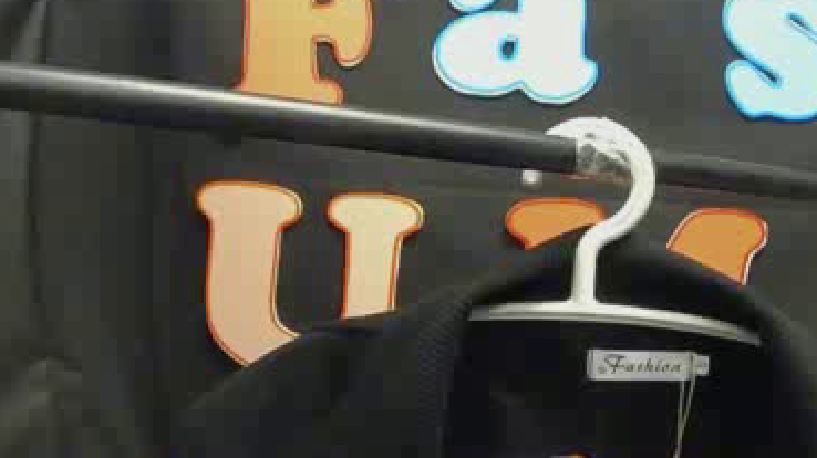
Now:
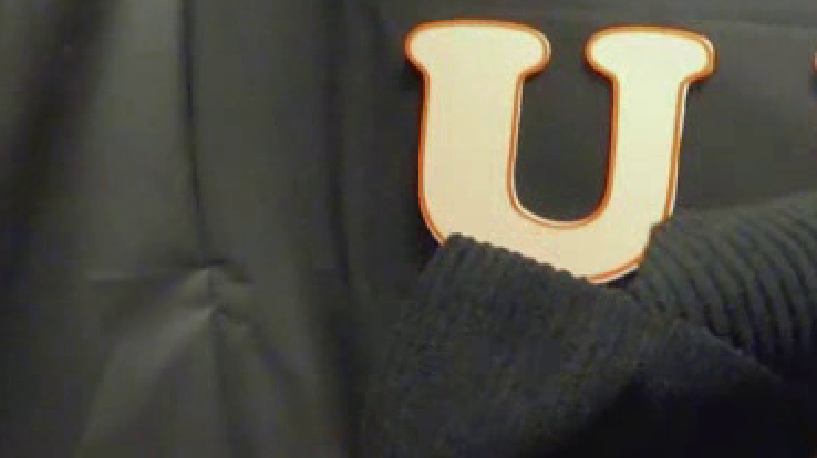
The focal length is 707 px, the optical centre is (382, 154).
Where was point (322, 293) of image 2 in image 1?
[134, 383]
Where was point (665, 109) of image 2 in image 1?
[384, 255]
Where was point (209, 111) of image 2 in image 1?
[48, 236]
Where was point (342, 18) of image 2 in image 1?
[153, 164]
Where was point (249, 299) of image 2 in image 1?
[81, 384]
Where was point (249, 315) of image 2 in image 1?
[82, 396]
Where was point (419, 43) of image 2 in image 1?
[206, 197]
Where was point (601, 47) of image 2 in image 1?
[338, 207]
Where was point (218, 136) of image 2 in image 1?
[54, 256]
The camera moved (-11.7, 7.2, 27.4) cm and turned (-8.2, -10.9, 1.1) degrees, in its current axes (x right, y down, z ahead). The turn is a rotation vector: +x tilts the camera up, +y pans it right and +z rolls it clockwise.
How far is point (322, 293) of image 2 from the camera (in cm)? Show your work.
Same point in image 1: (134, 383)
Lens distortion: too large to triangulate
Depth ~ 96.2 cm
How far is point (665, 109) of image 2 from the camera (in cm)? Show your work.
Same point in image 1: (384, 255)
Lens distortion: too large to triangulate
Depth ~ 76.5 cm
